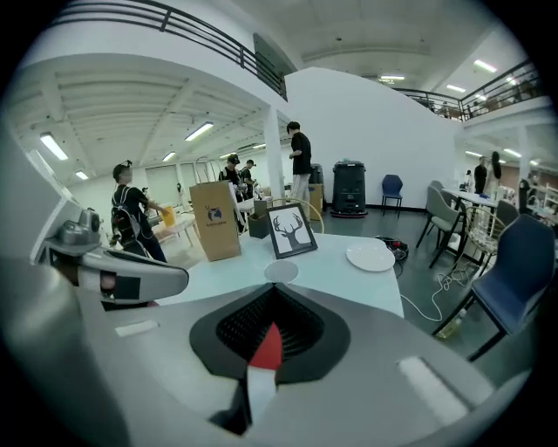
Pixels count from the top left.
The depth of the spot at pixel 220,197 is 39 cm.
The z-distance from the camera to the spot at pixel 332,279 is 31 cm.
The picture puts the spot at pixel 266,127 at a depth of 236 cm.
